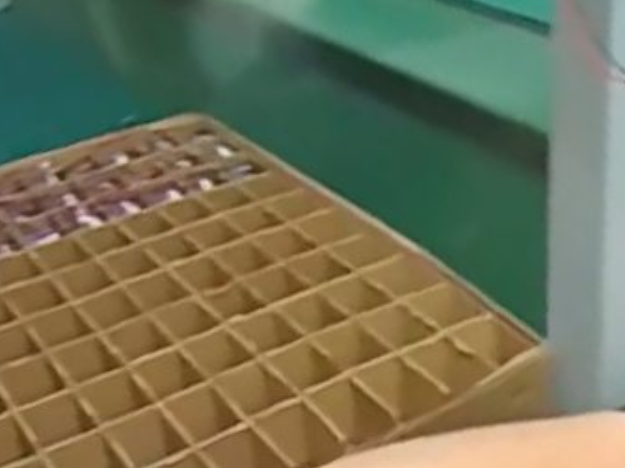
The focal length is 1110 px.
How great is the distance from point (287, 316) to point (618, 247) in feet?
0.64

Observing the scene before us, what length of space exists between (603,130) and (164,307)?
0.882 feet

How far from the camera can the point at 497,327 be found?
559 mm

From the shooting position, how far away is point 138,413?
0.54 metres

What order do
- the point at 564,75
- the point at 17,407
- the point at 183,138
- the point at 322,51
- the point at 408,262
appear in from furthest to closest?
1. the point at 322,51
2. the point at 183,138
3. the point at 408,262
4. the point at 17,407
5. the point at 564,75

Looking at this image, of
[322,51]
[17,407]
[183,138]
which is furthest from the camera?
[322,51]

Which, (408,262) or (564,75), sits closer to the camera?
(564,75)

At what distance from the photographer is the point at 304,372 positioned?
1.836ft

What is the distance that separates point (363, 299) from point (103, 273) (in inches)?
6.15

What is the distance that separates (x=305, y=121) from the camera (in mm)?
1040

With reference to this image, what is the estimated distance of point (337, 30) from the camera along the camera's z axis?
59.66 inches

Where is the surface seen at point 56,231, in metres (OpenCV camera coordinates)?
(-0.160, -0.002, 0.718)

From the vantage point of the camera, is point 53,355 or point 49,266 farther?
point 49,266

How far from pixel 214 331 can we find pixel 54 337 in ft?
0.29

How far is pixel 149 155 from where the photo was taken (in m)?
0.79

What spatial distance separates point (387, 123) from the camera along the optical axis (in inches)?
41.40

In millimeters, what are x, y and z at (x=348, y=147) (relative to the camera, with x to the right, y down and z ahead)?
(35, -84, 1068)

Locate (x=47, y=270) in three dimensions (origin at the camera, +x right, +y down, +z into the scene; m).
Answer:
(-0.157, 0.021, 0.681)

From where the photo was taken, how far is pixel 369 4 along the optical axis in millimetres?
1446

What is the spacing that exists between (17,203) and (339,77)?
1.167ft

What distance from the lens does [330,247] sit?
25.64 inches

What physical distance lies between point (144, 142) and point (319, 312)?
275 mm

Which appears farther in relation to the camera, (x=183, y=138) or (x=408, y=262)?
(x=183, y=138)
